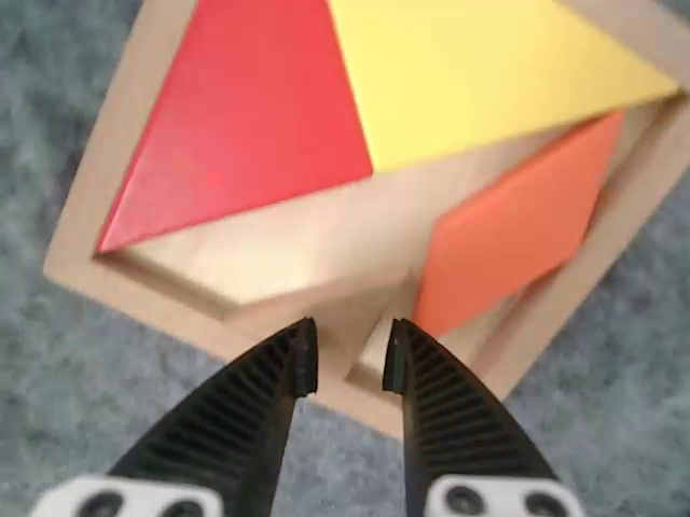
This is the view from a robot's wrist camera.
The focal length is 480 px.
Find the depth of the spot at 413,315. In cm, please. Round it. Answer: 13 cm
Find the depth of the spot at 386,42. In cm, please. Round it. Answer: 10 cm
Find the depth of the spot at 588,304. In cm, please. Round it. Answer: 13 cm
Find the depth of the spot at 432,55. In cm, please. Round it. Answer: 10 cm
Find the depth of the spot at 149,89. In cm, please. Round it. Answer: 11 cm
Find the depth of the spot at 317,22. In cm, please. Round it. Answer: 10 cm
